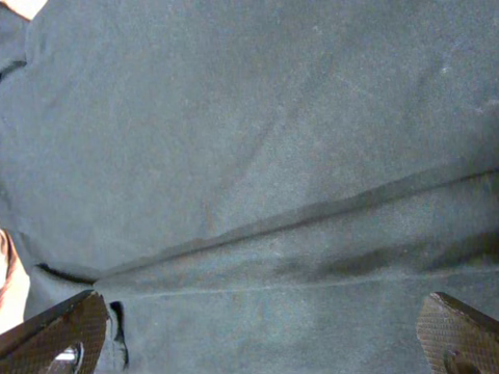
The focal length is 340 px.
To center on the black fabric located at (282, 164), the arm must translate right.
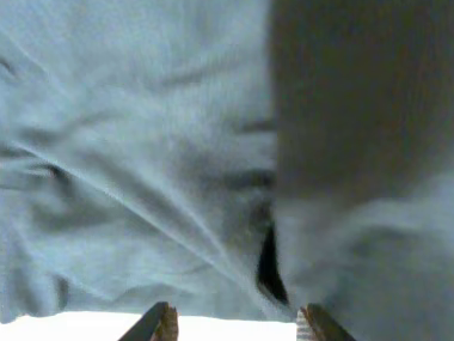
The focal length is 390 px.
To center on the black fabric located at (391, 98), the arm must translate right.
